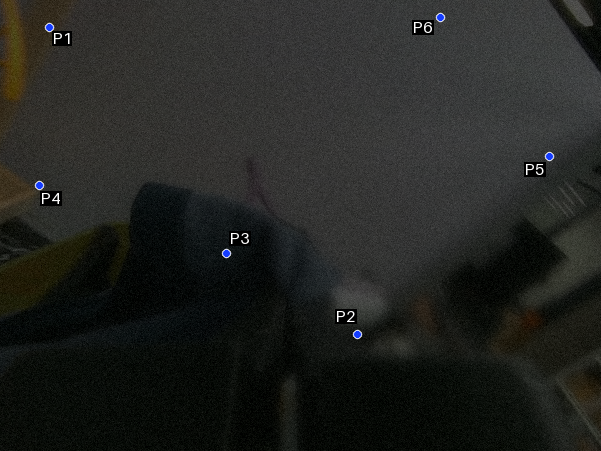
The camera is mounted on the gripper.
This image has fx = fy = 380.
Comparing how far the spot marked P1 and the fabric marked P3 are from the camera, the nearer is the fabric marked P3.
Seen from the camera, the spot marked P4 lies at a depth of 32.3 inches.
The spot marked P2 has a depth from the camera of 22.9 inches.
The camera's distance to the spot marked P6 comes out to 25.5 inches.
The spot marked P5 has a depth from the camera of 28.7 inches.
